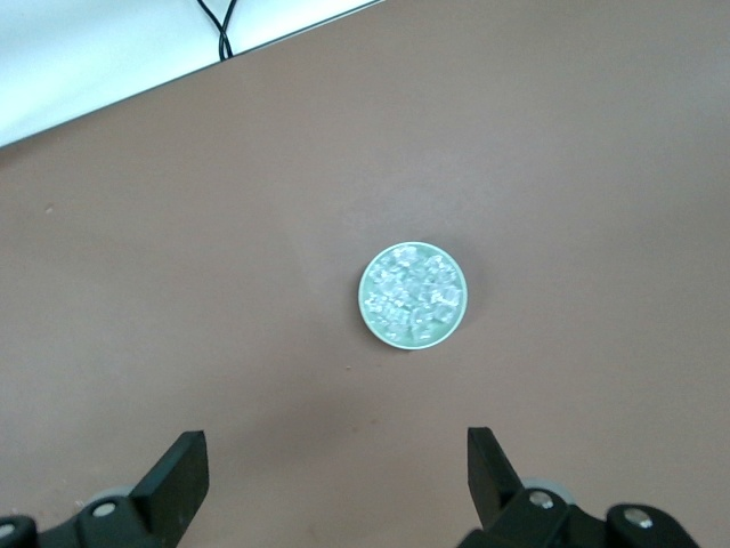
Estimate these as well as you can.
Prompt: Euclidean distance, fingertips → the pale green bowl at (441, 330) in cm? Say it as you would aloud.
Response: forty-one centimetres

